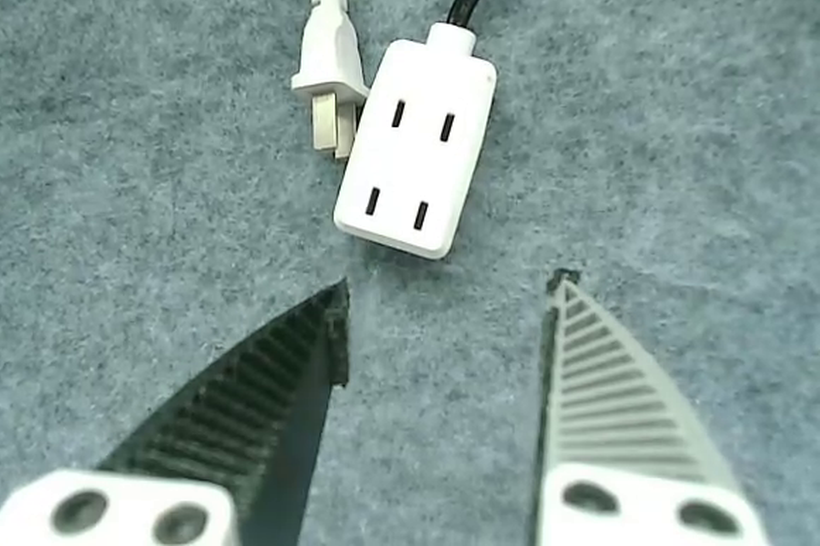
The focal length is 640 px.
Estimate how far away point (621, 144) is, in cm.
16.0
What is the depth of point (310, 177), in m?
0.176
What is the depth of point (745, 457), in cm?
15.8
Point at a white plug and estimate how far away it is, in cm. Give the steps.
Location: (422, 128)
Endpoints: (387, 244), (454, 26)
Size in pixels = sqrt((454 - 387)**2 + (244 - 26)**2) = 228 px
Actual size ~ 5.6 cm
Distance from the camera = focal length * actual size / size in pixels = 640 * 5.6 / 228 = 15.7 cm
